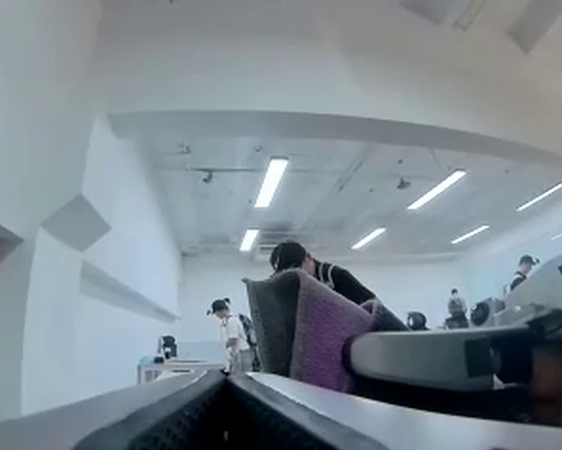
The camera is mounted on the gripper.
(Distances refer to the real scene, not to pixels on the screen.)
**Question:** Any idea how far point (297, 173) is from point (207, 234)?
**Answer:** around 7 ft

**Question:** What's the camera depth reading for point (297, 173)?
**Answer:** around 12 ft

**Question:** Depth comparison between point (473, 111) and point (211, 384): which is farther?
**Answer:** point (473, 111)

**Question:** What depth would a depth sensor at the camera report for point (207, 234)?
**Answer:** around 16 ft

